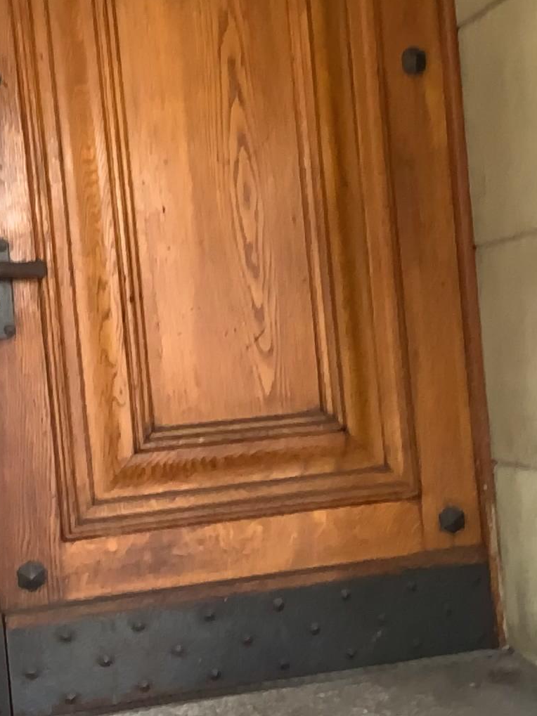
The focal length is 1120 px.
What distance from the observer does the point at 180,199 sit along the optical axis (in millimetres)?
2532

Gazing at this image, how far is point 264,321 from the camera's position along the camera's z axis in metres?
2.58

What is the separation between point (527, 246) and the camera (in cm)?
245

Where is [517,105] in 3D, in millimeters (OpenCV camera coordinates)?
(531, -541, 2432)

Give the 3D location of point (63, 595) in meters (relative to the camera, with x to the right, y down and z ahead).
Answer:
(-0.45, 0.52, 2.46)

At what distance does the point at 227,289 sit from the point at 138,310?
21 centimetres

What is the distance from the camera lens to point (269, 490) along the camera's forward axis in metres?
2.58

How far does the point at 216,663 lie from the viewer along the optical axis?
253 cm

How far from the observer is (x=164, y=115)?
2.52 meters

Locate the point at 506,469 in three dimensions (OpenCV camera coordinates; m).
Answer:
(0.55, 0.26, 2.63)

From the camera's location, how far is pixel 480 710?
2271 millimetres

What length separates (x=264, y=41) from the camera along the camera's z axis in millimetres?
2583

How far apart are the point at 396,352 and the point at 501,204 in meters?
0.42

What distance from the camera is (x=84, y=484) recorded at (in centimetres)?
247
